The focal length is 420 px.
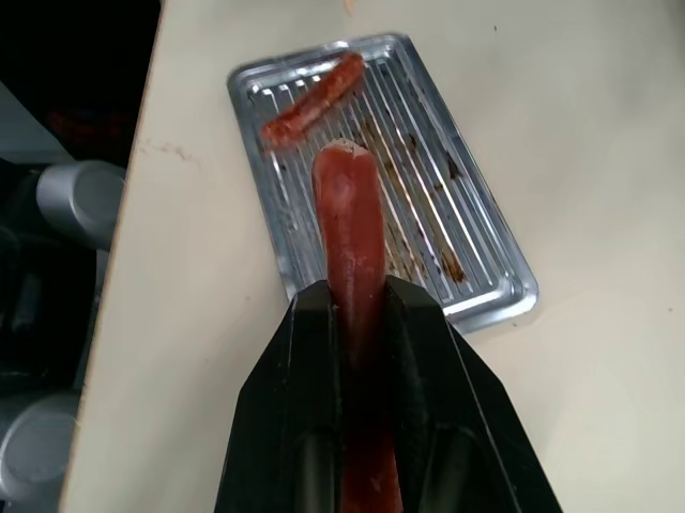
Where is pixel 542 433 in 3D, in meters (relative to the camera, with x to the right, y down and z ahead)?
(0.117, 0.102, 0.239)

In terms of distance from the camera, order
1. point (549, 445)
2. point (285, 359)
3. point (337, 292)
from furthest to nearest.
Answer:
1. point (549, 445)
2. point (337, 292)
3. point (285, 359)

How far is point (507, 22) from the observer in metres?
0.326

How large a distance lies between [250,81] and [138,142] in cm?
9.0

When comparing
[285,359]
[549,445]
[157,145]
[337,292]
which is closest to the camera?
[285,359]

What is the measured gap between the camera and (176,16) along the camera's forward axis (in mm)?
337

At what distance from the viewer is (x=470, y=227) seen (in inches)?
10.67

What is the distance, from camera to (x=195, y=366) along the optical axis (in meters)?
0.249

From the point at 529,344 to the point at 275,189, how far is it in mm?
183

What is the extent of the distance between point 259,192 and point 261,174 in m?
0.014

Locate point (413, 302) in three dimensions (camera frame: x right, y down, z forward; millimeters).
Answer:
(14, 9, 79)

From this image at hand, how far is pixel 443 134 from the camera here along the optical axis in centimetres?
29.2

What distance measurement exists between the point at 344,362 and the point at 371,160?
0.157ft

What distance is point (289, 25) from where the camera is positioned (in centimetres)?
33.4

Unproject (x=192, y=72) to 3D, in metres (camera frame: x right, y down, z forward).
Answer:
(-0.109, -0.139, 0.319)

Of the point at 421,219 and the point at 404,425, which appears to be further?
the point at 421,219

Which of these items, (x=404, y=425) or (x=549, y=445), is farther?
(x=549, y=445)

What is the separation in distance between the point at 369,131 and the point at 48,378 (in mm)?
355

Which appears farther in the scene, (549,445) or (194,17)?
(194,17)

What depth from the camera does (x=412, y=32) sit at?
32.7 cm

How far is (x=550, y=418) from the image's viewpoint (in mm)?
241

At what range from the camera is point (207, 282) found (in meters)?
0.266

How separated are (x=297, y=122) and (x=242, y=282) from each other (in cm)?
11.2
